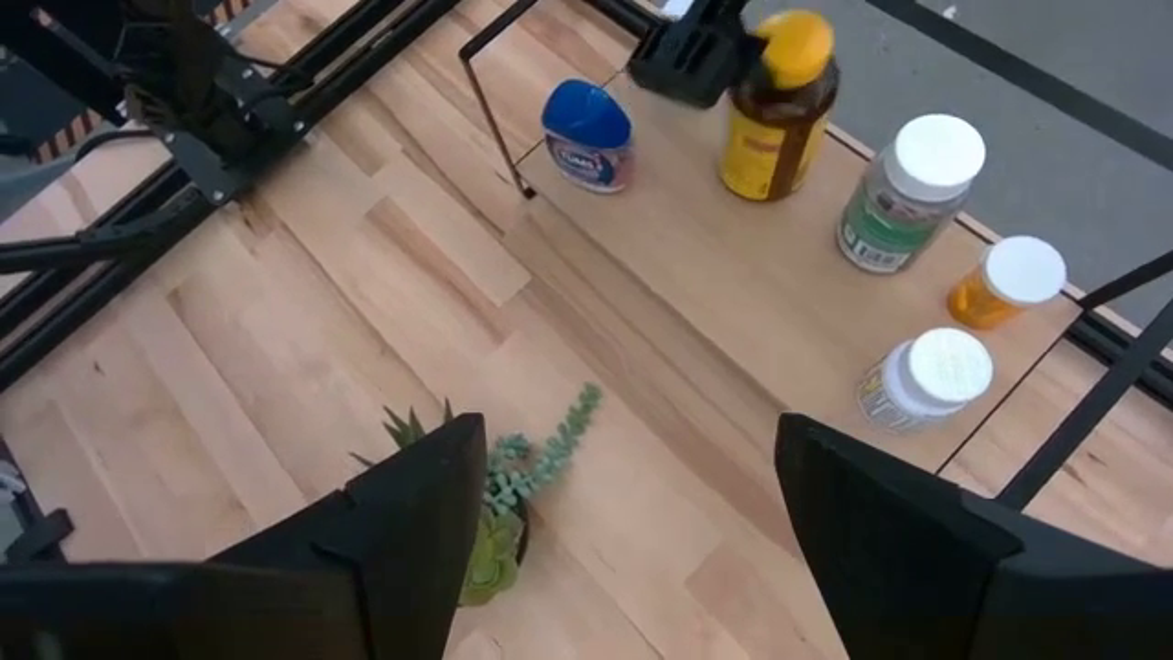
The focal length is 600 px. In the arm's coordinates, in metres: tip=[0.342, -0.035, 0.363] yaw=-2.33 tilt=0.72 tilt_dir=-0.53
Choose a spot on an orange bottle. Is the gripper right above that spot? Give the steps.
Orange bottle: pixel (1007, 288)
Going straight down, the gripper lands at: (691, 521)
Gap right in the image ≈ 0.205 m
Gap up in the image ≈ 0.134 m
Image right, in the arm's axes = (cos(yaw), sin(yaw)) = (cos(-2.33), sin(-2.33)) = (-0.688, -0.725)
Image up, in the arm's axes = (-sin(yaw), cos(yaw)) = (0.725, -0.688)
Move = gap right · image right + gap up · image up = 0.205 · (-0.688, -0.725) + 0.134 · (0.725, -0.688) = (-0.044, -0.241) m
Target = tip + move = (0.342, -0.035) + (-0.044, -0.241) = (0.298, -0.276) m
Length of the move = √((-0.044)² + (-0.241)²) = 0.245 m
Lined up (within 0.02 m)? 0.245 ≥ 0.02, so no
